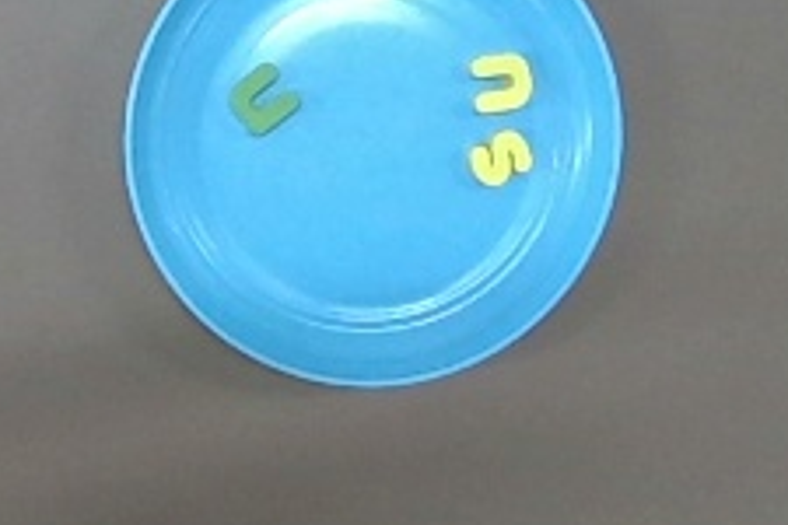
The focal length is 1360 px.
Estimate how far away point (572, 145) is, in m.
0.55
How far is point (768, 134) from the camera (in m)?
0.56
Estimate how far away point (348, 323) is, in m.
0.56
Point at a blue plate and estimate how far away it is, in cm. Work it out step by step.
Position in the image: (376, 96)
Edge pixels: (127, 140), (621, 140)
Apparent size = 621 − 127 = 494 px
Real size ≈ 19.6 cm
Distance from the camera = focal length × real size ÷ apparent size = 1360 × 19.6 ÷ 494 = 54.0 cm
